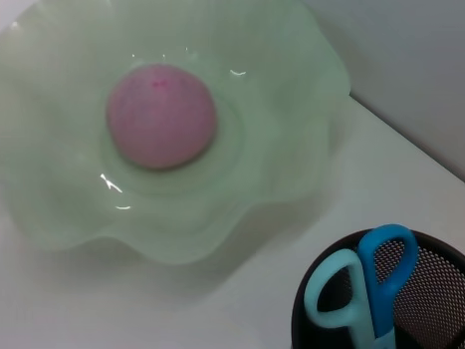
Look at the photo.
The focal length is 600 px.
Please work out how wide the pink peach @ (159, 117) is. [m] About 0.063 metres.
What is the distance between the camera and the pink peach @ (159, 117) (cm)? Maybe 35.1 centimetres.
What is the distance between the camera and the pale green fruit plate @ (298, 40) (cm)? Somewhere near 39.5 centimetres.
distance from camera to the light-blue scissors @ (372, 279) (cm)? Roughly 23.8 centimetres.
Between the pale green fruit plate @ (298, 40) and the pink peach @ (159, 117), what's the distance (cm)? Approximately 10.5 centimetres.
